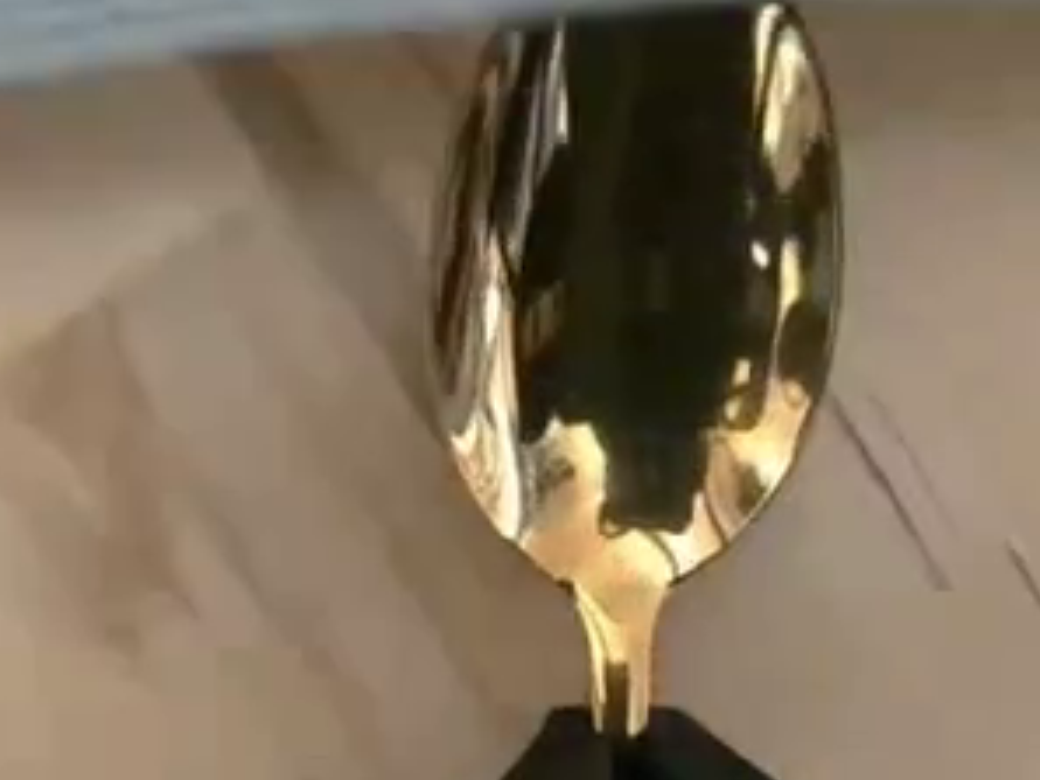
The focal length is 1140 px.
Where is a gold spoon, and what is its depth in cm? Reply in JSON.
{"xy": [642, 204], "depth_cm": 9.8}
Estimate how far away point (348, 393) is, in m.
0.111
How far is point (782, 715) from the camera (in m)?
0.113
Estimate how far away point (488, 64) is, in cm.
10.1
